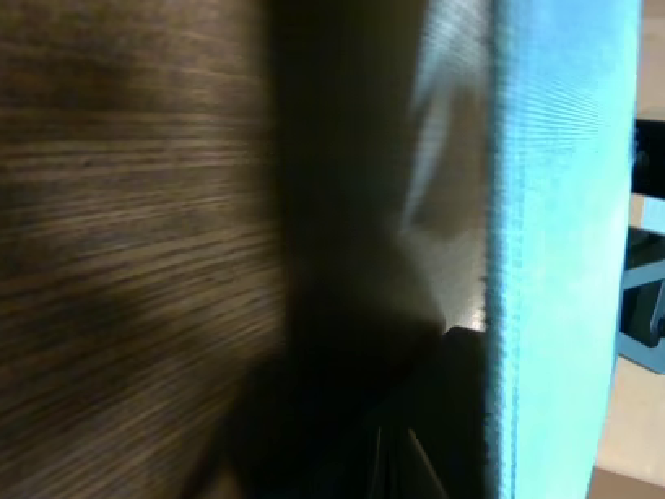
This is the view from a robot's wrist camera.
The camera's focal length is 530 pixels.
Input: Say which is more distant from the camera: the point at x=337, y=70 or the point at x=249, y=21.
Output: point at x=337, y=70
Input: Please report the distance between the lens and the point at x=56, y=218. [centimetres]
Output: 9.0
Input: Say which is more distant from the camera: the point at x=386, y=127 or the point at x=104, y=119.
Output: point at x=386, y=127
